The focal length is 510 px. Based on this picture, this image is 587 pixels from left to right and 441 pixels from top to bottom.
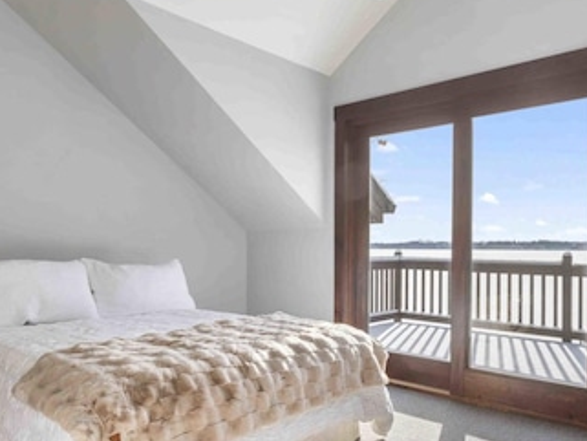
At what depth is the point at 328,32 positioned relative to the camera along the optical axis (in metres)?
4.01

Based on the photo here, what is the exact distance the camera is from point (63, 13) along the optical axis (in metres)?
3.45

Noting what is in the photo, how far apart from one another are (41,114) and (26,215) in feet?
2.38

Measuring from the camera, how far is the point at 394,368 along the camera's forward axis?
13.0ft

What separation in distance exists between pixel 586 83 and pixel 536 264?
122cm

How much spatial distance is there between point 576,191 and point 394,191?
1.31 m

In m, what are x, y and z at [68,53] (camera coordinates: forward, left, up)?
(3.79, 1.63, 1.18)

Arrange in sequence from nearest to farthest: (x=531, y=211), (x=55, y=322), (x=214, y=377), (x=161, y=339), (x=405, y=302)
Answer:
(x=214, y=377) < (x=161, y=339) < (x=55, y=322) < (x=531, y=211) < (x=405, y=302)

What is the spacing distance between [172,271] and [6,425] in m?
1.92

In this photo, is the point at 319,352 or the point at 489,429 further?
the point at 489,429

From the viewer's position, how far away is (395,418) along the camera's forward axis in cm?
317

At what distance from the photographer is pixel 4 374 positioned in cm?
208

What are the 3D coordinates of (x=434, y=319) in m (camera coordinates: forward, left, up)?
(4.93, -1.34, -0.97)

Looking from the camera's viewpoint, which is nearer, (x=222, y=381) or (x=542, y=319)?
(x=222, y=381)

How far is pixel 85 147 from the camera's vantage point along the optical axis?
12.8ft

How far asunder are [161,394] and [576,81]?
2.98 m

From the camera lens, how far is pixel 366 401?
2553 millimetres

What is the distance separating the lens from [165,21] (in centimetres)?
331

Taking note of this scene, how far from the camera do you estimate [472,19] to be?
3.62 meters

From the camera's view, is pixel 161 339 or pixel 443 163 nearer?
pixel 161 339

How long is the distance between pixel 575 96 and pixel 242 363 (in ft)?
8.50

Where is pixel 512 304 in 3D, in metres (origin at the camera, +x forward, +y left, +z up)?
(3.89, -1.64, -0.65)

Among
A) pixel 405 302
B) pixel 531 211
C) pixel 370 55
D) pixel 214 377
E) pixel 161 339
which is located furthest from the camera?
pixel 405 302
